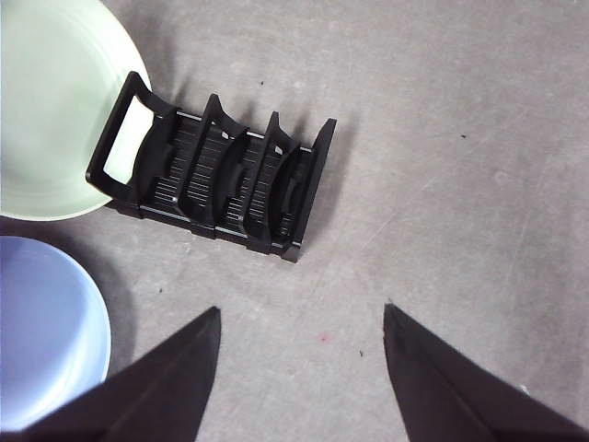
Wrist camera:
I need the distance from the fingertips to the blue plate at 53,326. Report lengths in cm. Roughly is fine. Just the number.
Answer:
33
